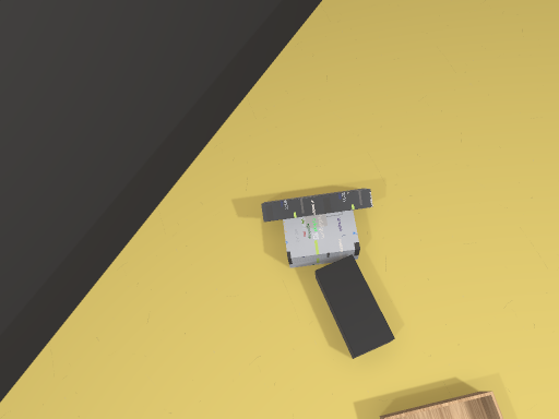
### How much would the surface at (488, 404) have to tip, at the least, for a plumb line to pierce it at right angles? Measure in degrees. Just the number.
89

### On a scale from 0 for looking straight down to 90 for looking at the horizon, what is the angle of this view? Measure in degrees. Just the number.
24

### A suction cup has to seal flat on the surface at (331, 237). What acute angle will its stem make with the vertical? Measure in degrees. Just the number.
0

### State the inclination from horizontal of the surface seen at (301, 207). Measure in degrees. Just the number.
26

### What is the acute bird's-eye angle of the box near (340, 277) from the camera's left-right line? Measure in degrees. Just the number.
68

